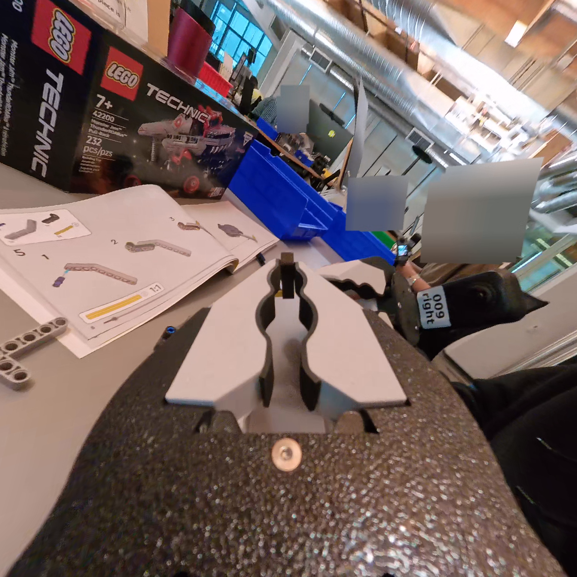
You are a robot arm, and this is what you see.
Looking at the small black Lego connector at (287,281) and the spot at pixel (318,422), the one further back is the spot at pixel (318,422).
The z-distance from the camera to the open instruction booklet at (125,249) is 21.6 cm.
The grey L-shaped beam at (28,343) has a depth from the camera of 12.9 cm.
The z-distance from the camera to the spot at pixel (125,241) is 22.1 cm.
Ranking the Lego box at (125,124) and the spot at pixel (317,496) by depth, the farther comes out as the Lego box at (125,124).
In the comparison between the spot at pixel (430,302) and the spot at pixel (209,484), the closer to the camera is the spot at pixel (209,484).
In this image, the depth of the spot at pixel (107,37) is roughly 17.7 cm.
